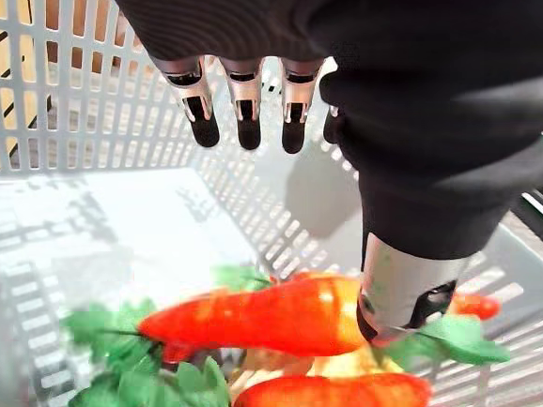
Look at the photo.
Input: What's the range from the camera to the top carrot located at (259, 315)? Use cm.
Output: Roughly 18.5 centimetres.
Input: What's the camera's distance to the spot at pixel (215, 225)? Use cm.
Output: That's 35.8 centimetres.
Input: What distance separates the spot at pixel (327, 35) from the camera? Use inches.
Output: 2.6 inches, roughly.
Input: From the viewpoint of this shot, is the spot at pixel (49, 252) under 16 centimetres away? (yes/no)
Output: No
